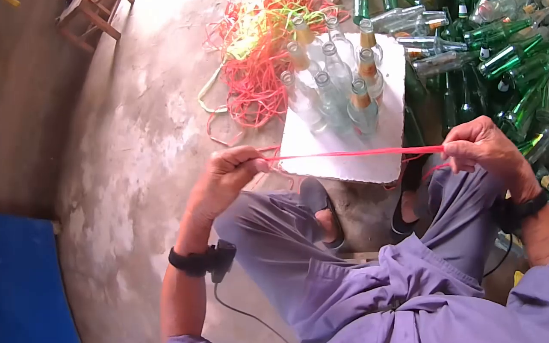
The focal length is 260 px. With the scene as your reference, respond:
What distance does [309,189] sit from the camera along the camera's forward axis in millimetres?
897

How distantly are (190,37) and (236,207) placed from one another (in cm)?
115.6

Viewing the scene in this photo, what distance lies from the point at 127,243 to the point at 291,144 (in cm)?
98.6

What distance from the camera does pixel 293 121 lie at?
727 mm

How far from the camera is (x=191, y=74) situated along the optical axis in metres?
1.166

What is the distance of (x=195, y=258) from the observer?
354 mm

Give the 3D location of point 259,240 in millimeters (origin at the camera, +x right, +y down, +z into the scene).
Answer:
(-28, 126, 470)

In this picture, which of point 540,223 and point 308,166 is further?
point 308,166

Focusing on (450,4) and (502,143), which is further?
(450,4)

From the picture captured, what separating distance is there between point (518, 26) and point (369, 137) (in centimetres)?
68.4

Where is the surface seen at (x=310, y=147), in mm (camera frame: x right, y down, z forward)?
(97, -65, 698)

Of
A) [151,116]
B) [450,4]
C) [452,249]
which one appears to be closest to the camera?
[452,249]

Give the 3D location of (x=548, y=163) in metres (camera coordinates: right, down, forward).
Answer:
(0.941, 0.011, 0.536)

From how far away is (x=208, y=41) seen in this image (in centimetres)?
110.0

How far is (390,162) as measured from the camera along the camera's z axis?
606 millimetres

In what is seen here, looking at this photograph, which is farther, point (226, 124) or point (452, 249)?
point (226, 124)

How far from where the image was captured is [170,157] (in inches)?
43.66

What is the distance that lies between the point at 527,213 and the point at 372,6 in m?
1.059

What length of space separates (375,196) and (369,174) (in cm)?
25.1

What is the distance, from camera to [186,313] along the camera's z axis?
34.3 cm

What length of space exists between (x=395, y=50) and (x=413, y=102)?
0.232 metres

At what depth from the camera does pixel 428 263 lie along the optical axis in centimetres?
43.2

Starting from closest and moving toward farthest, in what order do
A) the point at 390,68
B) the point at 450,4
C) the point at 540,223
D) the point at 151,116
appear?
the point at 540,223
the point at 390,68
the point at 450,4
the point at 151,116
